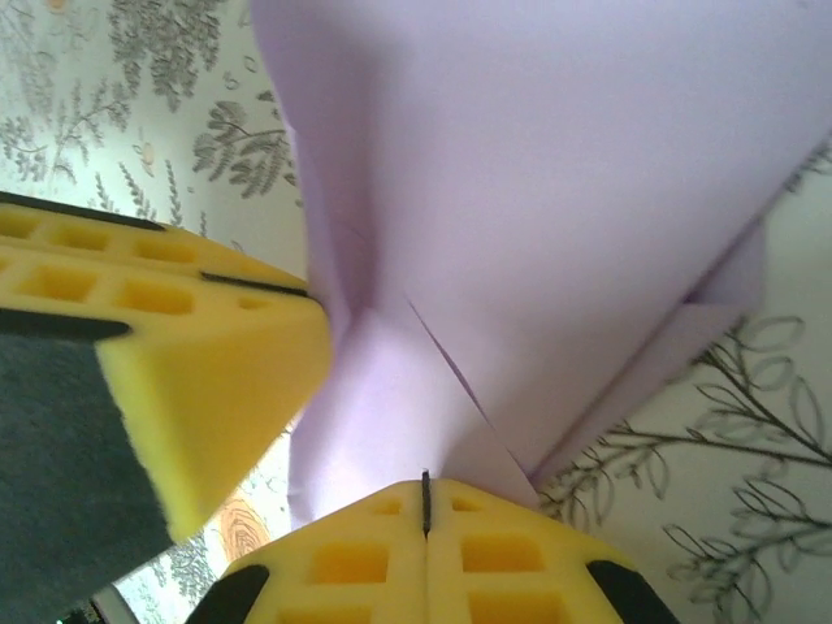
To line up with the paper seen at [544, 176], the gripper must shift right.
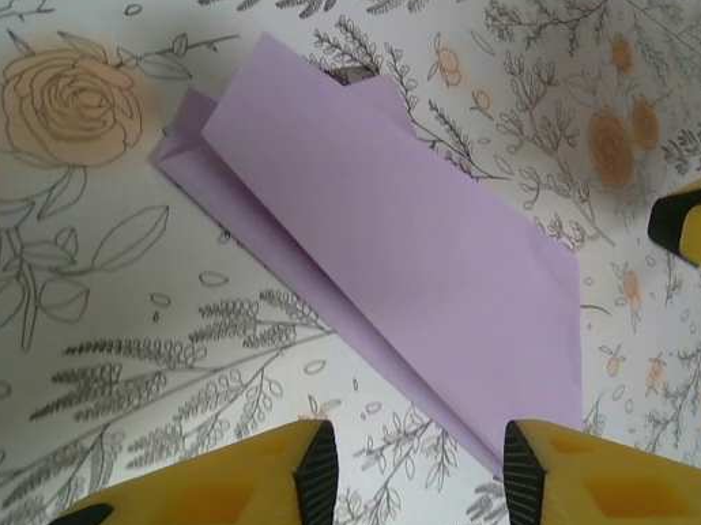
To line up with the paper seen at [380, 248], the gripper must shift left.
